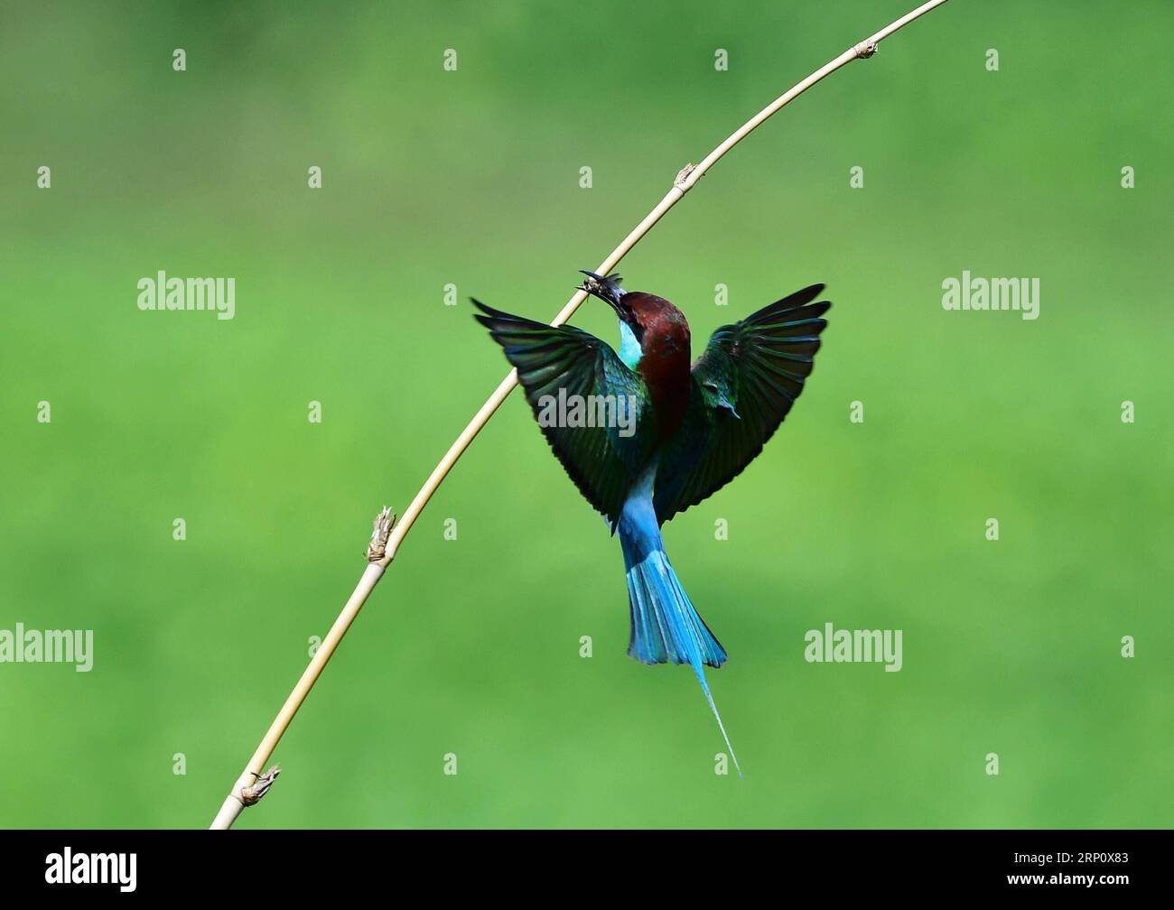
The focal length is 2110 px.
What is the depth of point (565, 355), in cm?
81.4
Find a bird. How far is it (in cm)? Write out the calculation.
Pixel: (658, 431)
Edge pixels: (658, 297), (740, 773)
Size in pixels = √((740 - 658)² + (773 - 297)²) = 483 px
Real size ≈ 20.0 cm
Distance = focal length × real size / size in pixels = 2110 × 20.0 / 483 = 87.4 cm
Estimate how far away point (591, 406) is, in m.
0.849
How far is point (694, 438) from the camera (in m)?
0.892
